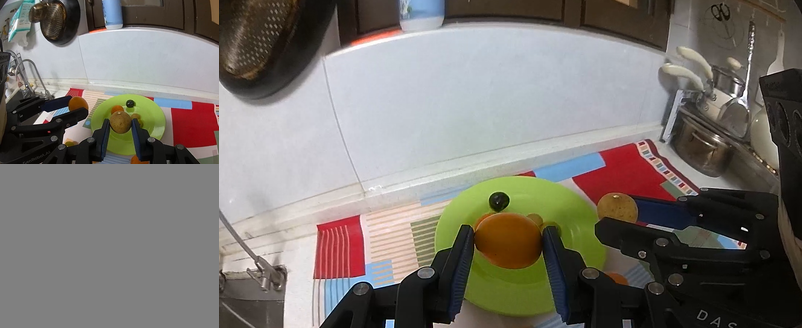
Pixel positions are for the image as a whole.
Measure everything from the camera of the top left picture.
Which sits in front relative to the camera, the dark grape located at (130, 103) or the brown speckled fruit located at (120, 122)?

the brown speckled fruit

Compared to 4 centimetres, is the brown speckled fruit located at (120, 122) wider? Return a boolean.

false

